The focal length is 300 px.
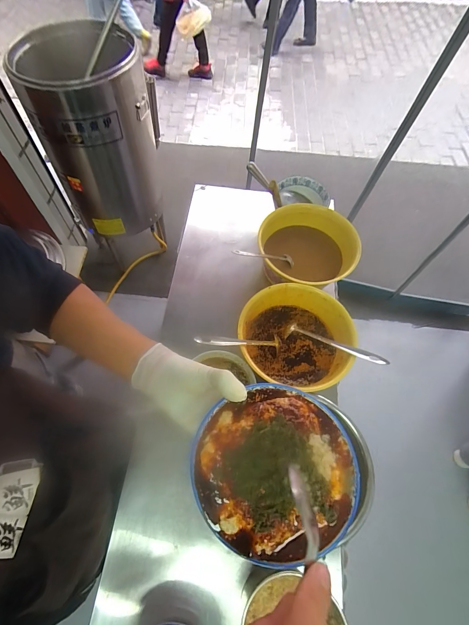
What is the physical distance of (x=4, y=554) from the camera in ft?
0.840

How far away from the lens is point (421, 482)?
1596mm

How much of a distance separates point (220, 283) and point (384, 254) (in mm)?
1301

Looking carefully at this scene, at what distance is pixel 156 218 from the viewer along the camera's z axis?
1.609m

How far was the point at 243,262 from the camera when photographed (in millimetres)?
953

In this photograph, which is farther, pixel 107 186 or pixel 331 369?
pixel 107 186

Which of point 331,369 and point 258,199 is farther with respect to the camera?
point 258,199

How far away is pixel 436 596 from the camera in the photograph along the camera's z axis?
5.042 ft

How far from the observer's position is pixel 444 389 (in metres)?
1.730

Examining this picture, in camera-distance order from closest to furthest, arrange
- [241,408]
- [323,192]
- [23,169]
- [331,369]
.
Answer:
1. [241,408]
2. [331,369]
3. [323,192]
4. [23,169]

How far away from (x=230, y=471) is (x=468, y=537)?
6.448 feet

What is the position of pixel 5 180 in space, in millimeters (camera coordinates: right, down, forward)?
(-898, -506, 1088)

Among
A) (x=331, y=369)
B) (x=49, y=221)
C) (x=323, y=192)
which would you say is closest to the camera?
(x=331, y=369)

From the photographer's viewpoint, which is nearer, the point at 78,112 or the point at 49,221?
the point at 78,112

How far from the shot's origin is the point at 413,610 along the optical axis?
155.5 centimetres

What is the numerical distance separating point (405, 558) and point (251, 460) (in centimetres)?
205.0

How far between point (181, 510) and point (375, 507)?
1.627 meters

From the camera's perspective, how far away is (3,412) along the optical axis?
278mm

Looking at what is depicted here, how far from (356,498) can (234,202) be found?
39.68 inches

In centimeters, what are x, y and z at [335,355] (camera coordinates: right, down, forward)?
(23.7, 11.1, 75.2)

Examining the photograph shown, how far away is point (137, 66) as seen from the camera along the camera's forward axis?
1.106 meters

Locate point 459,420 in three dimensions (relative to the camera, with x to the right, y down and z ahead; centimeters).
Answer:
(116.3, 58.2, 167.1)

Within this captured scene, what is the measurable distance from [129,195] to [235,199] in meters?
0.604
